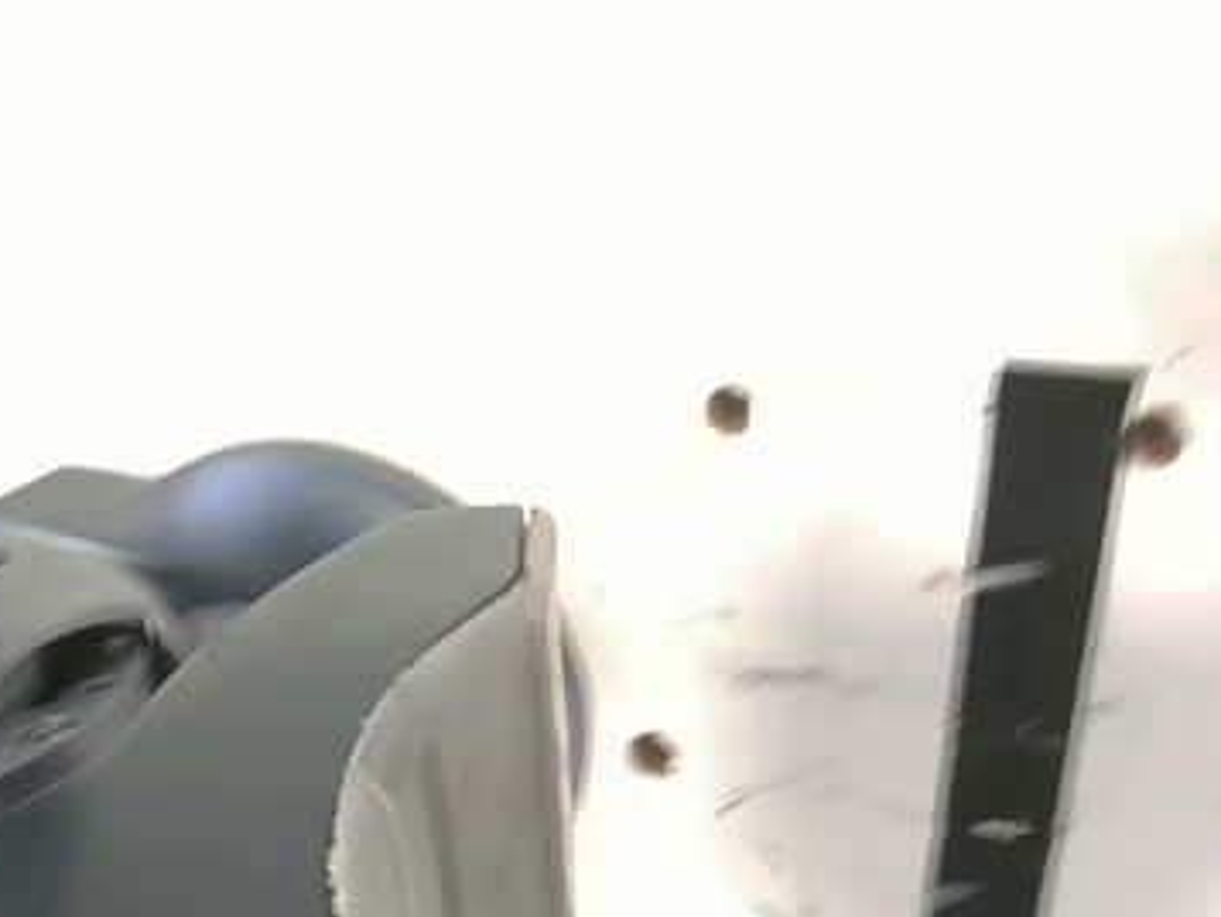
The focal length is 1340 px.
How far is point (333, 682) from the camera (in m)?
0.093
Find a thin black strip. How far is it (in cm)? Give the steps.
Pixel: (1055, 415)
Endpoints: (956, 712), (1071, 733)
Apparent size = √((1071 - 956)² + (733 - 712)²) = 117 px
Actual size ≈ 1.9 cm
Depth = focal length × actual size / apparent size = 1340 × 1.9 / 117 = 21.8 cm
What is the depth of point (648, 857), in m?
0.261
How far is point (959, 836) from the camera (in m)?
0.238
